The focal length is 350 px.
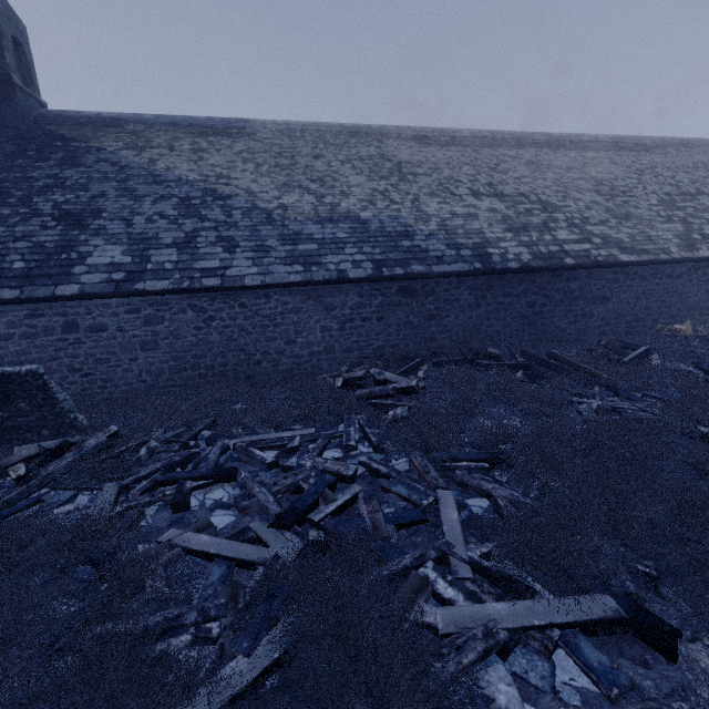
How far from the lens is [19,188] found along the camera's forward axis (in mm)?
9766

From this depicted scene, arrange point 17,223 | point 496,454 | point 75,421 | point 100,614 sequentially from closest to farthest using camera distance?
point 100,614 → point 496,454 → point 75,421 → point 17,223

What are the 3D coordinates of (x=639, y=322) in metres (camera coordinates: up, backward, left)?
(1.10, -12.34, -9.93)

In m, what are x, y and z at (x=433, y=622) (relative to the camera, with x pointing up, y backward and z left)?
(-2.14, -2.84, -0.63)

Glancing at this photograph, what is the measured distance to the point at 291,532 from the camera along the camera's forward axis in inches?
154

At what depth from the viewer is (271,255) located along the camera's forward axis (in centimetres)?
952

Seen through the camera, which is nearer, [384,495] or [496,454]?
[384,495]

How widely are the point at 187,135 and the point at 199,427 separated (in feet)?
36.9

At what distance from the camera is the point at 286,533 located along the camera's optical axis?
3895 millimetres

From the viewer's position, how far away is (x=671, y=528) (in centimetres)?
348

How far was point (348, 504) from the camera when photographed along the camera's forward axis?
14.6 ft

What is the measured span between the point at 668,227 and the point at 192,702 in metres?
18.0

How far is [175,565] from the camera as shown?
141 inches

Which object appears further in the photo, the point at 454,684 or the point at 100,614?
the point at 100,614

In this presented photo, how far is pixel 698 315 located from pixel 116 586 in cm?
1798

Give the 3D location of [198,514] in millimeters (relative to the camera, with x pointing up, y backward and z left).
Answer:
(-2025, -4484, 1969)

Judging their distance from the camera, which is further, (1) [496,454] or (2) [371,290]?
(2) [371,290]

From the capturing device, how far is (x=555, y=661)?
257cm

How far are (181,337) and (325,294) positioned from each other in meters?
3.80

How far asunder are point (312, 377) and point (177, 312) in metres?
3.78

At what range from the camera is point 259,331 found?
9.30m

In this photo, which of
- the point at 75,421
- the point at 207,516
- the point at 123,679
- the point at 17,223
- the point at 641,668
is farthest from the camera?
the point at 17,223

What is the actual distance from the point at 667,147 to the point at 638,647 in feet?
80.5
